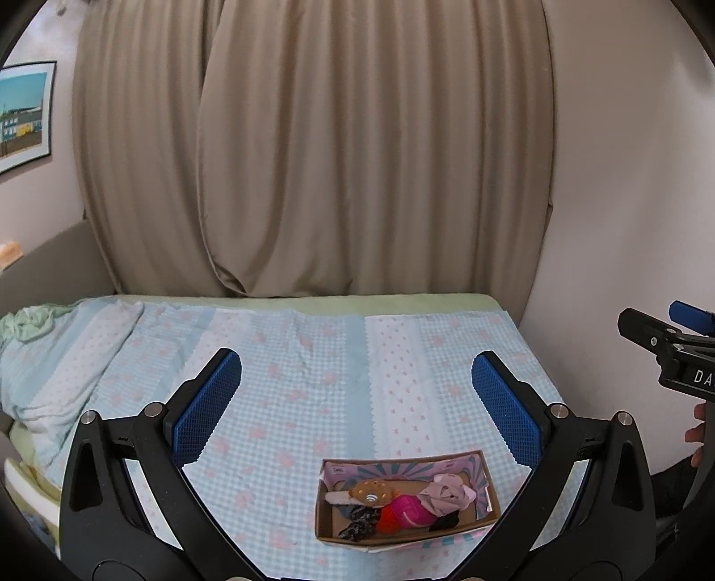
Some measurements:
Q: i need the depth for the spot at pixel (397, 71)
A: It's about 70.3 cm away.
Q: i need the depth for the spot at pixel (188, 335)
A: It's about 87.9 cm away.
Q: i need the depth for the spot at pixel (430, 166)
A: It's about 86.3 cm away.
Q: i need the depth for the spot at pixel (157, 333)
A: It's about 86.4 cm away.
